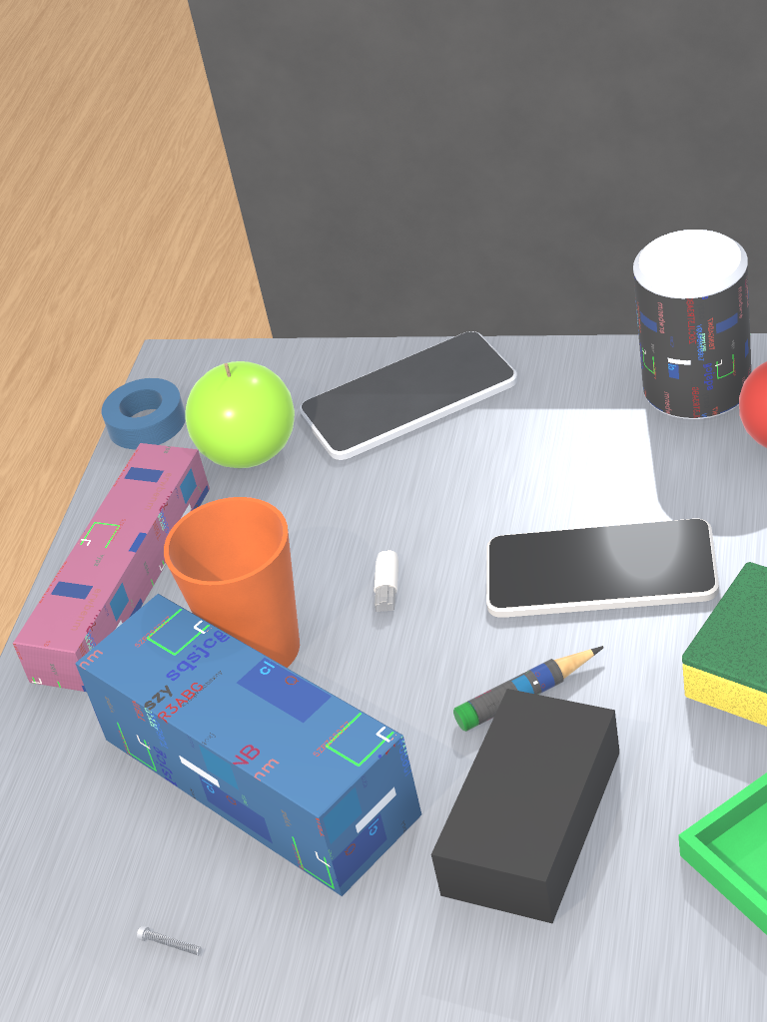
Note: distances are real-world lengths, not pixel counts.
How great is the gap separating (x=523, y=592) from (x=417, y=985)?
0.279 meters

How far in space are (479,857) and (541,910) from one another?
0.043 m

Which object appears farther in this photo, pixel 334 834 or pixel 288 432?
pixel 288 432

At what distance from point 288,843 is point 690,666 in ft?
0.815

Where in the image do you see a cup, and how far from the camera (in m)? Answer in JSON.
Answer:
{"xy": [233, 553], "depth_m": 1.132}

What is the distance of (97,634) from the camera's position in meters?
1.141

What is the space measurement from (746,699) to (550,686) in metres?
0.116

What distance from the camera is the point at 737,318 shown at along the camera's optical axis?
1.192 m

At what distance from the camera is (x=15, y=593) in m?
2.252

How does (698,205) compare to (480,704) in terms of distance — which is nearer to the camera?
(480,704)

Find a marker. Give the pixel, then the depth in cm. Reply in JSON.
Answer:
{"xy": [521, 683], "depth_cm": 107.1}

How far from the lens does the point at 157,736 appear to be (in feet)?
3.425

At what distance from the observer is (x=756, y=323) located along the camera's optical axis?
1642 millimetres

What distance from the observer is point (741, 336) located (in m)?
1.206

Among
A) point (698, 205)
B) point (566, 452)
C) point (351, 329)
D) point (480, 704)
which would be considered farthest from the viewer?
point (351, 329)

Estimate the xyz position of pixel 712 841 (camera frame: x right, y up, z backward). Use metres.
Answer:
(0.177, -0.178, -0.982)

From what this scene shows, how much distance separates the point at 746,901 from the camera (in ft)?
3.078

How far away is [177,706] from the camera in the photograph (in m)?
1.025

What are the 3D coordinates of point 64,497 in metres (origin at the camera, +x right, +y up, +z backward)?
(-0.414, 0.018, -2.373)
